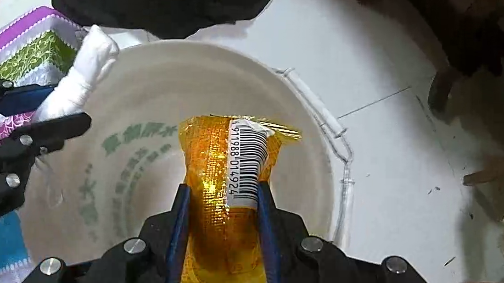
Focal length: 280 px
(1) With the white bucket seen at column 151, row 75 as the reference, is the barcode seen at column 245, row 152 to its left or right in the image?
a. right
b. left
Solution: a.
(2) To get the white bucket seen at column 151, row 75 onto the barcode seen at column 245, row 152, is the required image direction down or up?
a. up
b. down
Solution: b.
(3) To reach where the barcode seen at column 245, row 152 sits, must the white bucket seen at column 151, row 75 move closer to the camera or farther from the camera?
a. closer
b. farther
Solution: a.
(4) Is the barcode seen at column 245, row 152 more than 30 millimeters wide from edge to edge?
a. Yes
b. No
Solution: b.
